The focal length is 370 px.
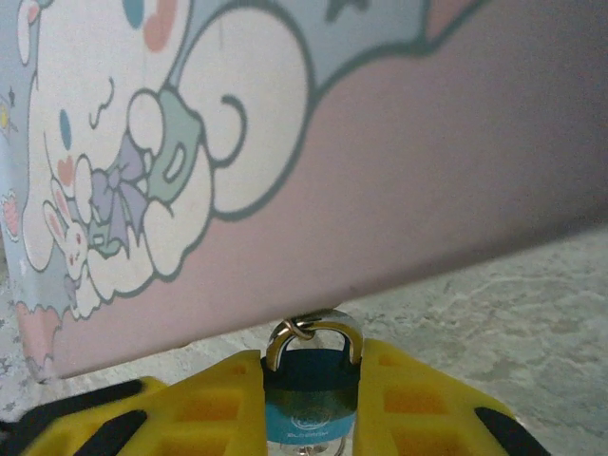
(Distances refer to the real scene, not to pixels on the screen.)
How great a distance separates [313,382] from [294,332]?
0.01m

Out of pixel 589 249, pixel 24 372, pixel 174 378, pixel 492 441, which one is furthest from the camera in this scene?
pixel 24 372

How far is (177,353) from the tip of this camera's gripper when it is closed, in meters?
0.14

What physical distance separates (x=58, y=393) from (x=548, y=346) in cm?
44.8

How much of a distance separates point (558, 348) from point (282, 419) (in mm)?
65

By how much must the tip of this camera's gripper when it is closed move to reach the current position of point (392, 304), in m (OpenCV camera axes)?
(0.025, -0.013, 0.017)

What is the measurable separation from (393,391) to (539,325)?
0.04m

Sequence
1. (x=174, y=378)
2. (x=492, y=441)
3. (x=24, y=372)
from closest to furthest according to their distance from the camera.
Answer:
(x=492, y=441) → (x=174, y=378) → (x=24, y=372)

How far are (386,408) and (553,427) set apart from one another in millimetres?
49

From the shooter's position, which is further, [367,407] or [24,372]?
[24,372]

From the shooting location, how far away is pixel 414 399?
0.07m

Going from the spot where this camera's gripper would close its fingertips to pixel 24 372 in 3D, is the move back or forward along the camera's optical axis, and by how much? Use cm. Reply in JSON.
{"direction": "forward", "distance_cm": 40.9}

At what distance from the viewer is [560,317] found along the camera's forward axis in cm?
8.2

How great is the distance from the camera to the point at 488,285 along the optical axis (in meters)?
0.09

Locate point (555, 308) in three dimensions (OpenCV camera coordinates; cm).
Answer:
(5.6, 1.8, 8.2)

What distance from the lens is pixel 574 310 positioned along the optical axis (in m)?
0.08

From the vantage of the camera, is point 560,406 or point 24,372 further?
point 24,372

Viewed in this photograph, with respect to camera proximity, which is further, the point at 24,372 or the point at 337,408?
the point at 24,372

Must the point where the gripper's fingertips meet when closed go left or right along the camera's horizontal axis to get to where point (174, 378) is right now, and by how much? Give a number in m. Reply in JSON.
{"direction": "left", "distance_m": 0.075}

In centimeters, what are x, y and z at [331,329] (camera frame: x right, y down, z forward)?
(0.6, 2.4, 8.7)

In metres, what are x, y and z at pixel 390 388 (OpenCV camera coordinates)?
(0.016, 0.031, 0.071)

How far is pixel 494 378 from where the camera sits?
9.2 centimetres

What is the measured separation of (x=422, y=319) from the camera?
0.10m

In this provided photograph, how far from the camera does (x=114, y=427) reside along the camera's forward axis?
60mm

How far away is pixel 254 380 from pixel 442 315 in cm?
5.4

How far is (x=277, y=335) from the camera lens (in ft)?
0.28

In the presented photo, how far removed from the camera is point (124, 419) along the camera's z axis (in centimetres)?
6.2
